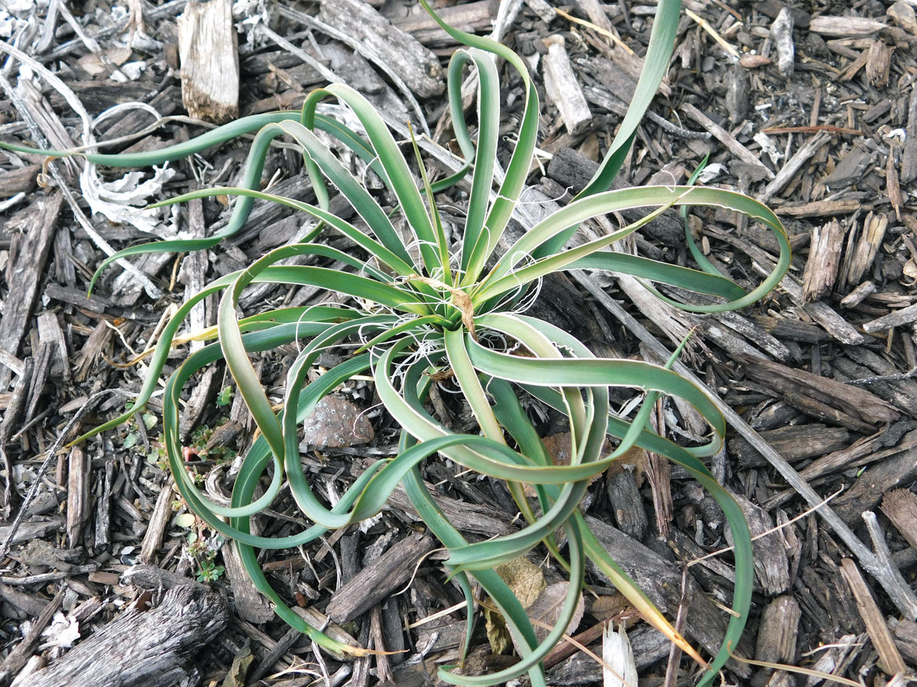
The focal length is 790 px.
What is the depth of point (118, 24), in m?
0.43
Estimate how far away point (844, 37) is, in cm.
40.3
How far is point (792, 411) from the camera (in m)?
0.35
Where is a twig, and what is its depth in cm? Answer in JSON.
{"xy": [597, 30], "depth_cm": 41.1}
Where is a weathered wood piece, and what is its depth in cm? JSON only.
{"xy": [665, 587], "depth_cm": 31.8}
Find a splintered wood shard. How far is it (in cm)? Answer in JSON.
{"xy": [565, 86], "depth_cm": 39.8}
